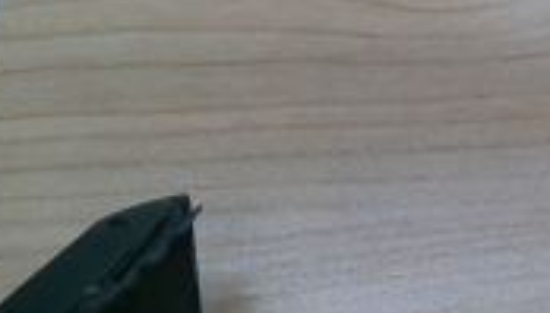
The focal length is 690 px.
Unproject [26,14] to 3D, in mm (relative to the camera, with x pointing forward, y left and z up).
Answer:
(145, 46, 27)

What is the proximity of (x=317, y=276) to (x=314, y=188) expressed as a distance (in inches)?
0.61

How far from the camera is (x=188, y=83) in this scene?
130 mm

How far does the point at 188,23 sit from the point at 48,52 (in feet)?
0.084

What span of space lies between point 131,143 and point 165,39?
23 mm

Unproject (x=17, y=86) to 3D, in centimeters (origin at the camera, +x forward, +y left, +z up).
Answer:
(13.6, 4.5, 1.2)

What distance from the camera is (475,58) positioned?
0.399ft

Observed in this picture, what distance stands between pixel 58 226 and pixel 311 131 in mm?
43

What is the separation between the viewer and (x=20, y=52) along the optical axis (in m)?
0.140

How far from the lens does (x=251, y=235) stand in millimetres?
112

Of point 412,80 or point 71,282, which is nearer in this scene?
point 71,282

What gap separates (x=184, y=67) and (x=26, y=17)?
0.114 ft

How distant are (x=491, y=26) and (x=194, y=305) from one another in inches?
2.93

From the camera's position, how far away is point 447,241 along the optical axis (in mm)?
104

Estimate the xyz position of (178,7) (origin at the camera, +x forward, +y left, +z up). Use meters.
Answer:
(0.140, 0.017, 0.028)

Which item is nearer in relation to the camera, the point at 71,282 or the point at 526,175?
the point at 71,282

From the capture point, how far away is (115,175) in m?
0.122

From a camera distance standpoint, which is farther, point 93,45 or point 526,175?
point 93,45

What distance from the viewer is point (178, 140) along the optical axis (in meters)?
0.124

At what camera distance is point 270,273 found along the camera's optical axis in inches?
4.24

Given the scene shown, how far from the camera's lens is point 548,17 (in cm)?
12.4

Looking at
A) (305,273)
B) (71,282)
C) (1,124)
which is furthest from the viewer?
(1,124)

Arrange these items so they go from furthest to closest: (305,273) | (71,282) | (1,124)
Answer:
(1,124), (305,273), (71,282)
